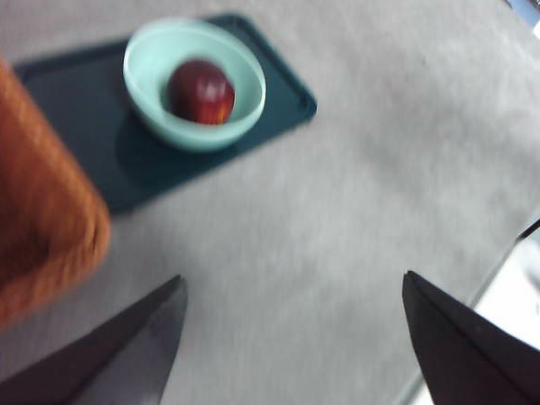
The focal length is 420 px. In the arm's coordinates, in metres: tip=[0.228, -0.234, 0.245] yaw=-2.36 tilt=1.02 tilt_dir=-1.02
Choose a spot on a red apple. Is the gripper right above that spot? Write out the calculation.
Red apple: at (200, 90)
Where the gripper would land: (190, 402)
Gap right in the picture ≈ -0.035 m (measured in the arm's xy plane; from this camera angle, the point appears right of the landing spot)
Gap up in the picture ≈ 0.225 m
Picture right, in the arm's axes = (cos(yaw), sin(yaw)) = (cos(-2.36), sin(-2.36)) = (-0.710, -0.704)
Picture up, in the arm's axes = (-sin(yaw), cos(yaw)) = (0.704, -0.710)
Move = gap right × picture right + gap up × picture up = -0.035 × (-0.710, -0.704) + 0.225 × (0.704, -0.710) = (0.183, -0.135) m
New position = tip + move = (0.228, -0.234) + (0.183, -0.135) = (0.411, -0.369) m
Length of the move = √(0.183² + (-0.135)²) = 0.227 m
Lined up (within 0.02 m)? 0.227 ≥ 0.02, so no
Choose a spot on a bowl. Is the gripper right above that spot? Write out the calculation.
Bowl: at (165, 42)
Where the gripper would land: (190, 402)
Gap right in the picture ≈ -0.073 m
Gap up in the picture ≈ 0.289 m
Picture right, in the arm's axes = (cos(yaw), sin(yaw)) = (cos(-2.36), sin(-2.36)) = (-0.710, -0.704)
Picture up, in the arm's axes = (-sin(yaw), cos(yaw)) = (0.704, -0.710)
Move = gap right × picture right + gap up × picture up = -0.073 × (-0.710, -0.704) + 0.289 × (0.704, -0.710) = (0.255, -0.154) m
New position = tip + move = (0.228, -0.234) + (0.255, -0.154) = (0.483, -0.388) m
Length of the move = √(0.255² + (-0.154)²) = 0.298 m
Lined up (within 0.02 m)? 0.298 ≥ 0.02, so no
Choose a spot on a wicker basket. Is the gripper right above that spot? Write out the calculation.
Wicker basket: at (51, 214)
Where the gripper would land: (190, 402)
Gap right in the picture ≈ -0.114 m
Gap up in the picture ≈ 0.102 m
Picture right, in the arm's axes = (cos(yaw), sin(yaw)) = (cos(-2.36), sin(-2.36)) = (-0.710, -0.704)
Picture up, in the arm's axes = (-sin(yaw), cos(yaw)) = (0.704, -0.710)
Move = gap right × picture right + gap up × picture up = -0.114 × (-0.710, -0.704) + 0.102 × (0.704, -0.710) = (0.153, 0.008) m
New position = tip + move = (0.228, -0.234) + (0.153, 0.008) = (0.381, -0.226) m
Length of the move = √(0.153² + 0.008²) = 0.153 m
Lined up (within 0.02 m)? 0.153 ≥ 0.02, so no
